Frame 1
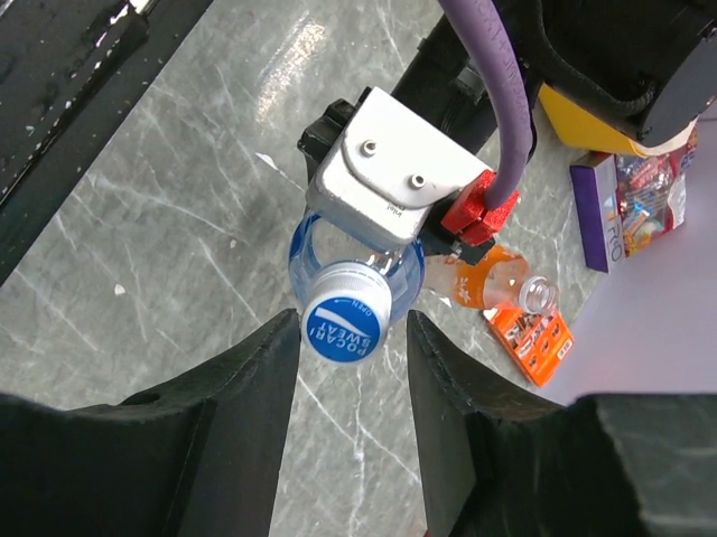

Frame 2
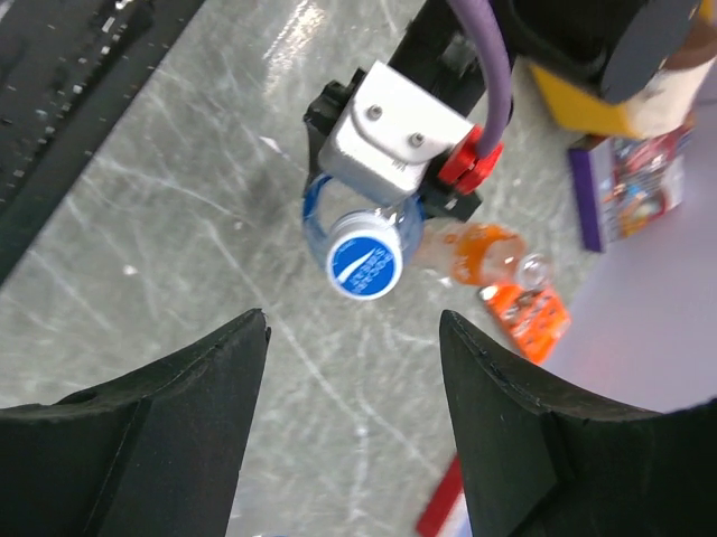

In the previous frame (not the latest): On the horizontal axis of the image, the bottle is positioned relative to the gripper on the right.
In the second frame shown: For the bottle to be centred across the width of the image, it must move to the left.
